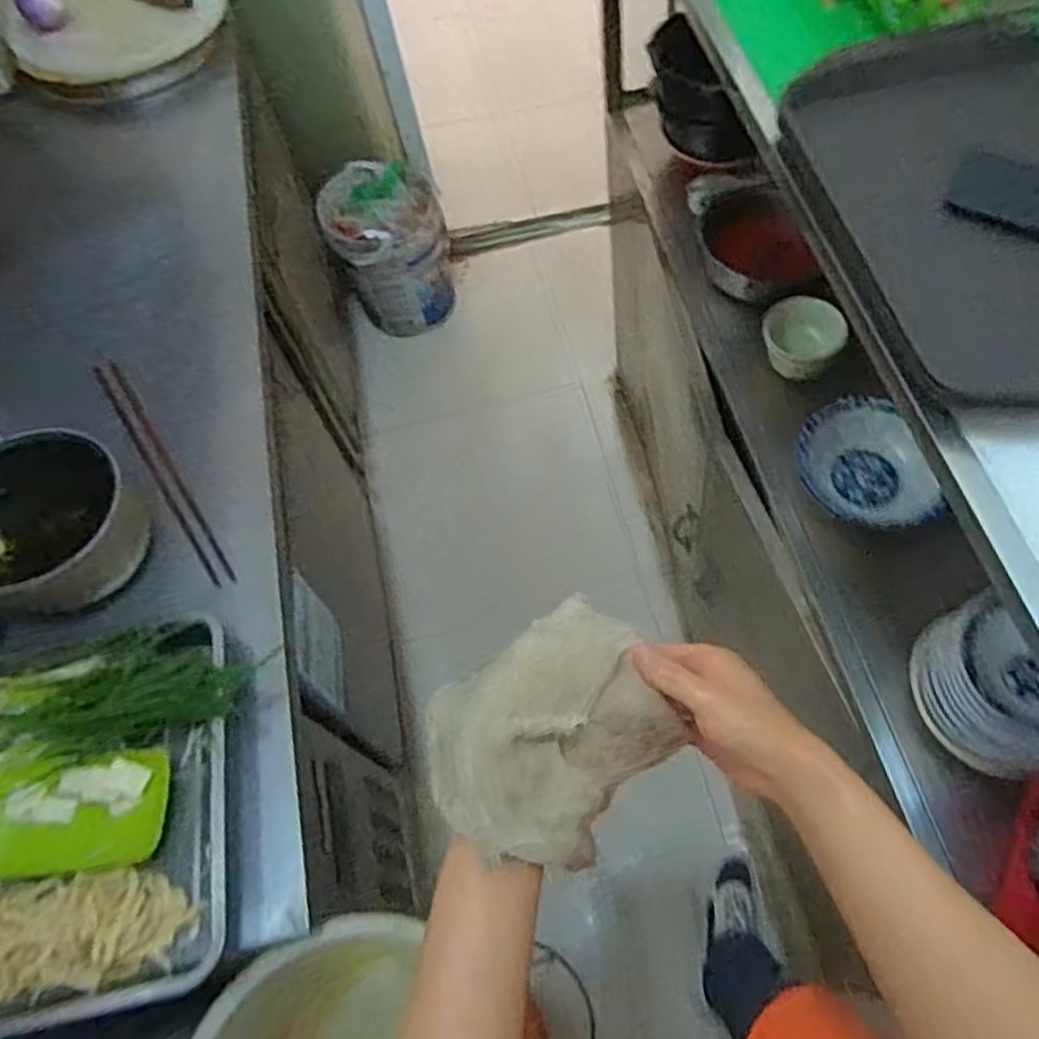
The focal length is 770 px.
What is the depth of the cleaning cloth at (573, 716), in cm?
48.9
